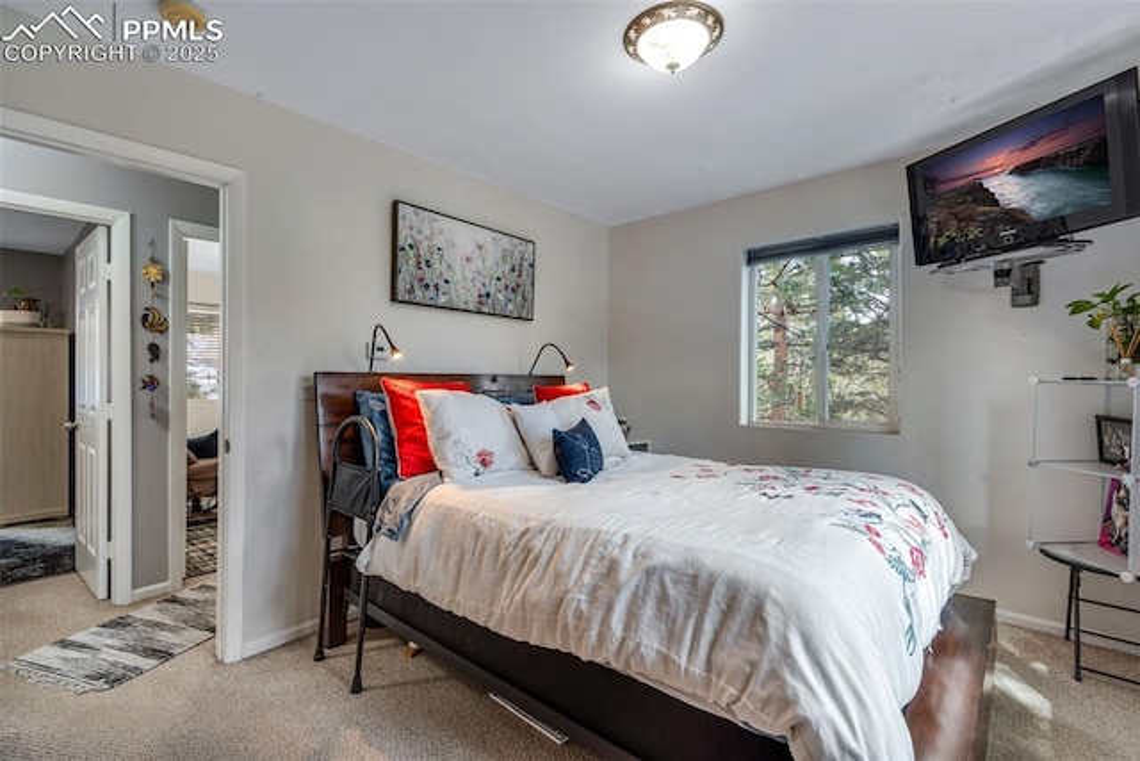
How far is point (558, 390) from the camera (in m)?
3.246
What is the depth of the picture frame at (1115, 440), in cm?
233.8
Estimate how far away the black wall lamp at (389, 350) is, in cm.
284.6
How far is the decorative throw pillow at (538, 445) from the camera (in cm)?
251.3
